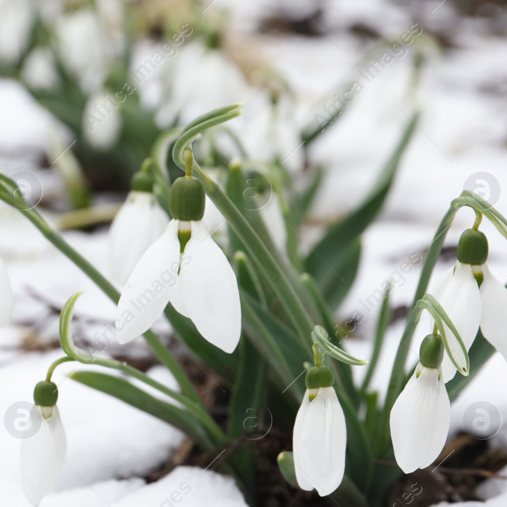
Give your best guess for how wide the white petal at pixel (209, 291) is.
0.4 in
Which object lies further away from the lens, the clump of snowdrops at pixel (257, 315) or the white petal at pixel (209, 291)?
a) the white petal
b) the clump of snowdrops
b) the clump of snowdrops
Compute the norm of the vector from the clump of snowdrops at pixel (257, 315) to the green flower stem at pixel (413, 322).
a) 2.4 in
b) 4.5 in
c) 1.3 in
c) 1.3 in
